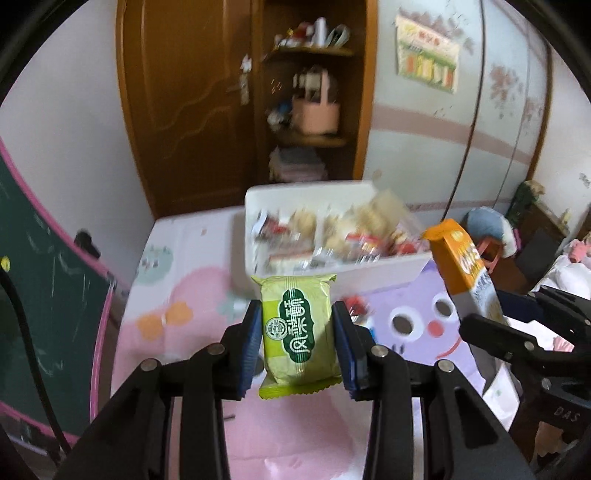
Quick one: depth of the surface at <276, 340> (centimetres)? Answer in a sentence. In this image, the depth of the surface at <276, 340> is roughly 10.5 centimetres.
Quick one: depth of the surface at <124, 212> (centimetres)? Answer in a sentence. In this image, the depth of the surface at <124, 212> is roughly 107.2 centimetres.
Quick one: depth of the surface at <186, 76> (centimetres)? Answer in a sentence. In this image, the depth of the surface at <186, 76> is roughly 93.7 centimetres.
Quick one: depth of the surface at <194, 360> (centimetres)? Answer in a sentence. In this image, the depth of the surface at <194, 360> is roughly 7.0 centimetres.
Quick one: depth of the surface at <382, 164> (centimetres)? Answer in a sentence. In this image, the depth of the surface at <382, 164> is roughly 95.9 centimetres.
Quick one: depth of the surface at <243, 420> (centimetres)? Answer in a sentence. In this image, the depth of the surface at <243, 420> is roughly 22.8 centimetres.
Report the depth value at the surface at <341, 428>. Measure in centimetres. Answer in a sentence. The camera depth at the surface at <341, 428> is 21.9 centimetres.
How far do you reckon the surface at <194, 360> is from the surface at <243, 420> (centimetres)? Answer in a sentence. The estimated distance from the surface at <243, 420> to the surface at <194, 360> is 24.0 centimetres.
